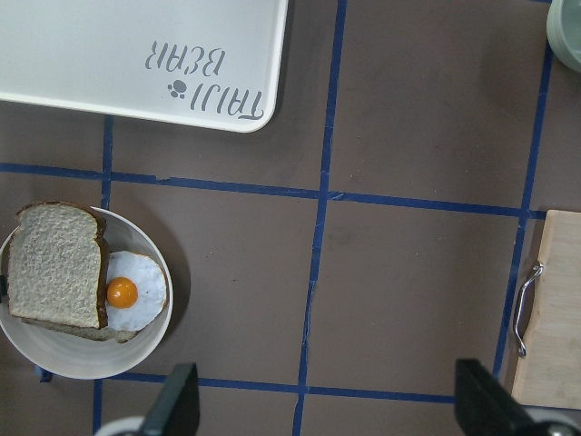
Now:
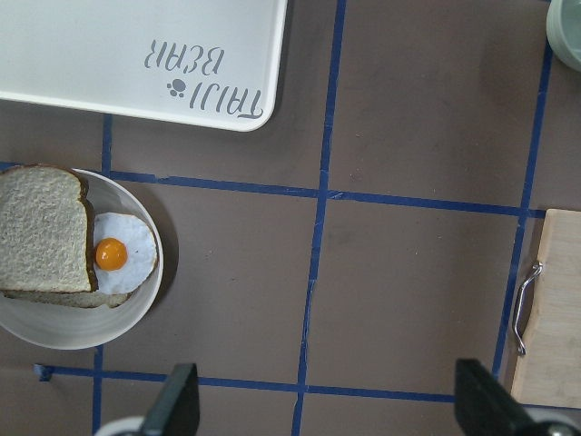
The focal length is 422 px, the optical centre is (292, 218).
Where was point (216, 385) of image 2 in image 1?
[216, 386]
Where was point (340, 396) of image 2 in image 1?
[341, 397]
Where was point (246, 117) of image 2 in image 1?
[246, 118]
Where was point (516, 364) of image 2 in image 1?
[517, 365]
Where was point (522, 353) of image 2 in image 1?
[523, 354]
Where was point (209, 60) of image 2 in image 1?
[210, 61]
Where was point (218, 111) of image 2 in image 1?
[219, 112]
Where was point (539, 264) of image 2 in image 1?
[540, 265]
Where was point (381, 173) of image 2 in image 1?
[382, 174]
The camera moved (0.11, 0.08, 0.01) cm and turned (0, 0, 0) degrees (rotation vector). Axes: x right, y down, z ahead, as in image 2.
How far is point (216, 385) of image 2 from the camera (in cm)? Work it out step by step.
Same point in image 1: (216, 386)
Lens distortion: small
Without the rotation = (216, 386) rotated by (0, 0, 0) degrees = (216, 386)
Disparity in y = 386 − 385 = 1 px, too small to triangulate
Estimated depth ≈ 50.7 cm
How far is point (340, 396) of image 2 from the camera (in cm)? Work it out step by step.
Same point in image 1: (341, 397)
Lens distortion: small
Without the rotation = (341, 397) rotated by (0, 0, 0) degrees = (341, 397)
Disparity in x = 341 − 340 = 1 px, too small to triangulate
Estimated depth ≈ 51.6 cm
